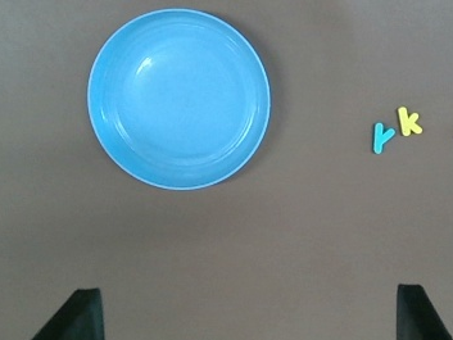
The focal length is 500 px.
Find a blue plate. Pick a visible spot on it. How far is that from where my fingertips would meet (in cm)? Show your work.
Where the fingertips would meet: pixel (252, 296), depth ≈ 16.4 cm
Blue plate: pixel (179, 82), depth ≈ 55.6 cm
Forward = object depth − fingertip depth = 55.6 − 16.4 = 39.2 cm
Right of the fingertips ≈ -10.7 cm
Down from the fingertips ≈ -9.1 cm
Straight-line distance = √(forward² + right² + down²) = √(39.2² + (-10.7)² + (-9.1)²) = 41.6 cm
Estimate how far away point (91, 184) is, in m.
0.576
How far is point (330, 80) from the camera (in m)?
0.559
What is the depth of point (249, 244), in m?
0.585
